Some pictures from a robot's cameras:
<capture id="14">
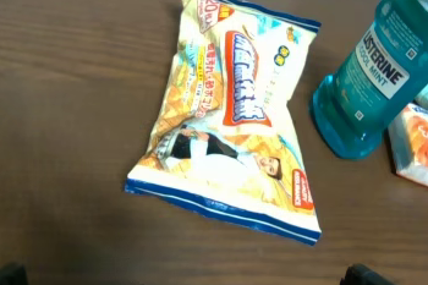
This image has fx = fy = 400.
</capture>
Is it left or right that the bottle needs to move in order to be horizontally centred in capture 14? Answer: left
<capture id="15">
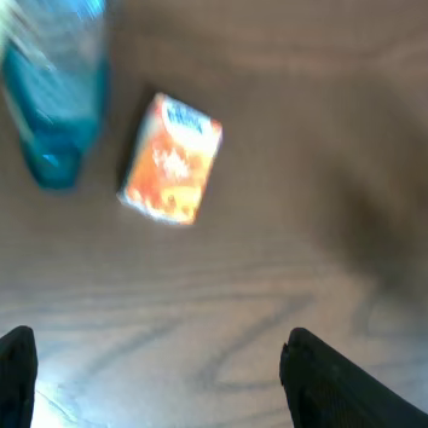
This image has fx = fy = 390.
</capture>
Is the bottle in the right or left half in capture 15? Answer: left
